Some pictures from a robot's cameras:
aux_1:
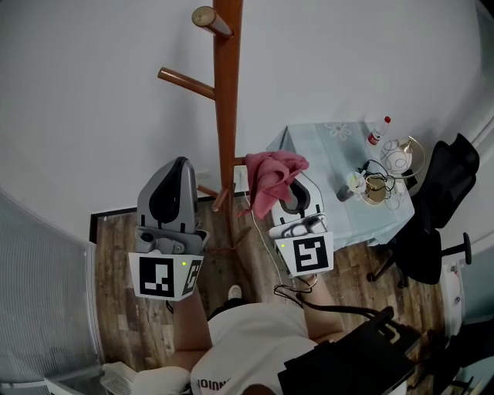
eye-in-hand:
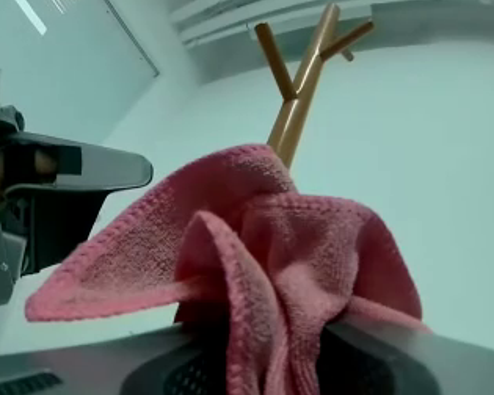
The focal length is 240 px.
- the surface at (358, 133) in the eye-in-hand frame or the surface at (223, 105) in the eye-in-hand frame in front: the surface at (358, 133) in the eye-in-hand frame
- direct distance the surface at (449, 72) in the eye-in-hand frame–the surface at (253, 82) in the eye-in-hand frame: 1.3 m
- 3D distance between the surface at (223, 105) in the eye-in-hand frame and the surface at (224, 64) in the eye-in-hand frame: 0.6 m
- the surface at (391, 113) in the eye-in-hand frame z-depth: 1.0 m
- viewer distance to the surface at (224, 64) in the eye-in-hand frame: 2.0 m
